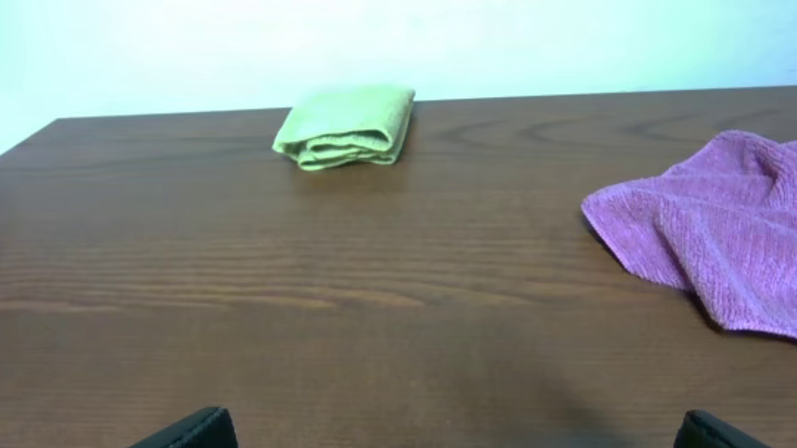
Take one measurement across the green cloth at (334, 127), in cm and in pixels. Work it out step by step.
Real size ≈ 12.5 cm
Edges: (279, 132), (407, 122)
Size in the image = √((407 - 279)² + (132 - 122)²) = 128 px
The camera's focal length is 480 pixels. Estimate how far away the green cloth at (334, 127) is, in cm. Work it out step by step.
Distance = focal length × real size / size in the image = 480 × 12.5 / 128 = 46.9 cm
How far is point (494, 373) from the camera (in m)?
0.282
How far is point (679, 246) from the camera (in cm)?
33.3
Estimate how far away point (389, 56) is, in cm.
58.5
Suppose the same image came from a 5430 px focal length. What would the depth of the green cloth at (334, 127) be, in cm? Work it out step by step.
Distance = focal length × real size / size in the image = 5430 × 12.5 / 128 = 530.3 cm
